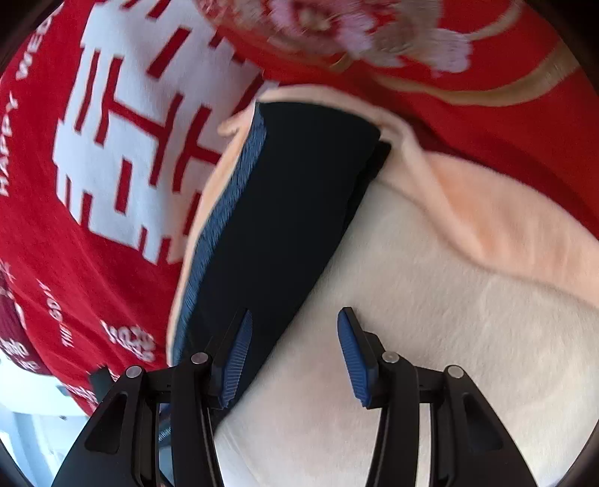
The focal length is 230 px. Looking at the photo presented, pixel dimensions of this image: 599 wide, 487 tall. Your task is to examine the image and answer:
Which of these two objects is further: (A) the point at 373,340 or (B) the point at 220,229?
(B) the point at 220,229

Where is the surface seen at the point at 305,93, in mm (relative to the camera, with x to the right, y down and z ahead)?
(10, -138, 162)

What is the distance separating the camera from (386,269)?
117 millimetres

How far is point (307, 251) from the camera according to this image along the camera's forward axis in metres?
0.150

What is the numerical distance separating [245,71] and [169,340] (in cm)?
50.8

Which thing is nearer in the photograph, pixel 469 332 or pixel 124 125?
pixel 469 332

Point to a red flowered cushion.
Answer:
(412, 48)

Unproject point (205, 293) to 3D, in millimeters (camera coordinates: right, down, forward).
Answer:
(-98, 42, 238)

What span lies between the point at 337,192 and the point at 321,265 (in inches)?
1.85

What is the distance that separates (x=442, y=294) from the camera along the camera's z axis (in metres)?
0.094

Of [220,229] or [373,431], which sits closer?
[373,431]

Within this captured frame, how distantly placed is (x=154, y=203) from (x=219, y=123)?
13.2 cm

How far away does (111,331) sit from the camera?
35.2 cm

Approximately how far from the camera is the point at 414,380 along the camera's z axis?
61mm

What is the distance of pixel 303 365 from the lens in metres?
0.154

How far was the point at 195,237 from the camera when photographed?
309mm

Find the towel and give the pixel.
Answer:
[505,217]

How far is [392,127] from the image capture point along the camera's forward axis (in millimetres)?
107

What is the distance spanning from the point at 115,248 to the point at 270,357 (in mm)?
275

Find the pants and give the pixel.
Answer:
[292,209]
